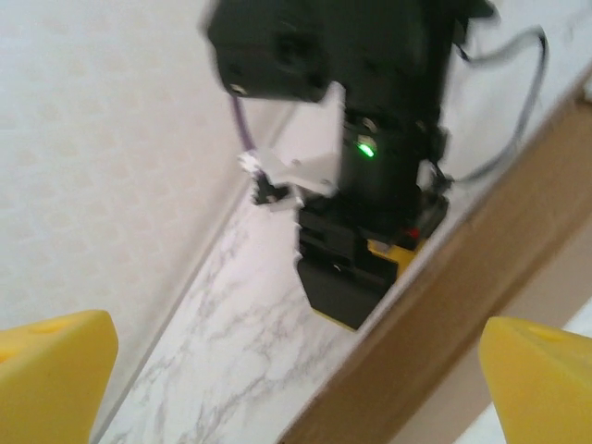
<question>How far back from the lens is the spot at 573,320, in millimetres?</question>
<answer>About 291 millimeters.</answer>
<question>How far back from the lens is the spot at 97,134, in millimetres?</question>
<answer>About 487 millimeters.</answer>
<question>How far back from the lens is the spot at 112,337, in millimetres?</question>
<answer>About 95 millimeters.</answer>
